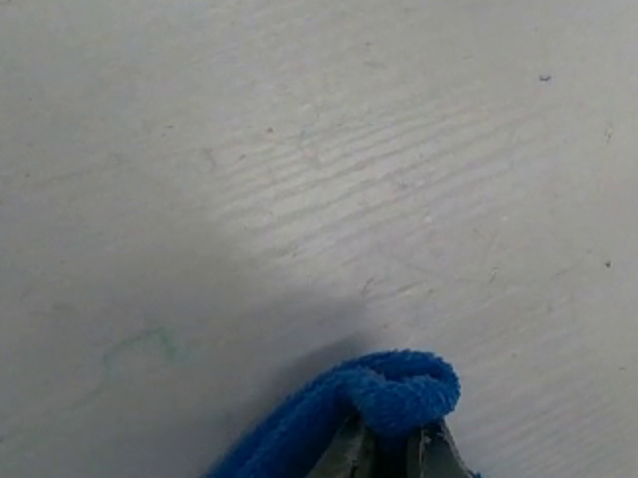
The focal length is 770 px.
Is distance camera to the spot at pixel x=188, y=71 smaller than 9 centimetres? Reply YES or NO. NO
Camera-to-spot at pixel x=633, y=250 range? 17.9 centimetres
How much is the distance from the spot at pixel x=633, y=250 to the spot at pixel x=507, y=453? 5.9 centimetres
